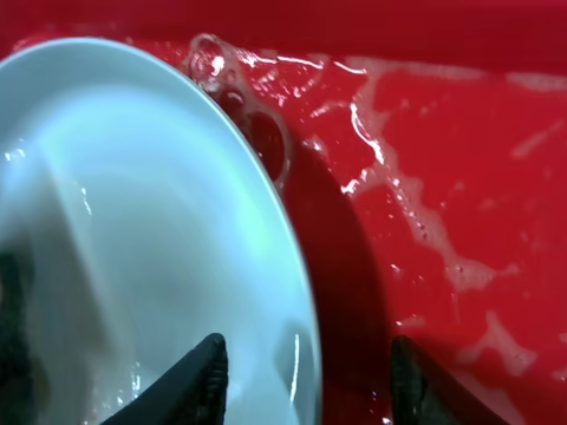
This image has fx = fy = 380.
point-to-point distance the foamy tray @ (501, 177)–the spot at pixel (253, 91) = 7 cm.
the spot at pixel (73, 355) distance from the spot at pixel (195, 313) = 6 cm.
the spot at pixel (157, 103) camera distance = 12 cm.
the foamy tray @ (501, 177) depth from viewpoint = 9 cm.
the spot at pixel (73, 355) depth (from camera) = 14 cm.
